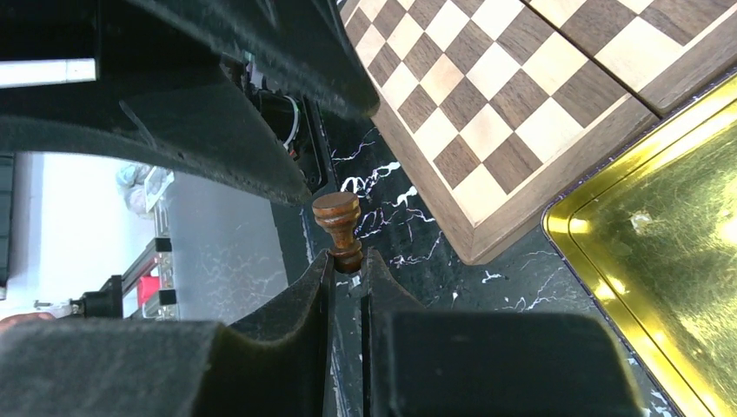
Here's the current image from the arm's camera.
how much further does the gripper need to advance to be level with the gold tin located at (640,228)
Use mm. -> approximately 47 millimeters
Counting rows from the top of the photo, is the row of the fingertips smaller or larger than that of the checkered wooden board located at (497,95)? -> larger
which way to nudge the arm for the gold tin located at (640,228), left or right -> right
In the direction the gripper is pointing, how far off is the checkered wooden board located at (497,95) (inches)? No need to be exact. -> approximately 6 inches
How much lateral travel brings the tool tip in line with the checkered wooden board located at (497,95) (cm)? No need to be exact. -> right by 10 centimeters
